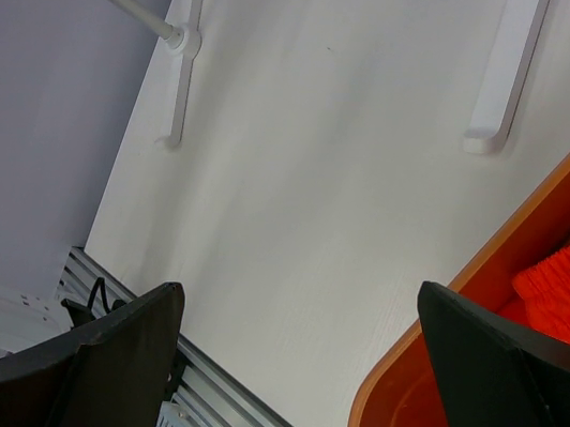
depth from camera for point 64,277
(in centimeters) Estimated at 83.1 centimeters.
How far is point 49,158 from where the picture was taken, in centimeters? 75.8 centimeters.
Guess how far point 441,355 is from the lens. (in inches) I'd say 4.8 inches.
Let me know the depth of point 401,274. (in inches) Its depth is about 16.2 inches.
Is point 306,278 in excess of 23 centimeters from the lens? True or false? True
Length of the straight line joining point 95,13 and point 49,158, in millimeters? Close to 262 millimeters.
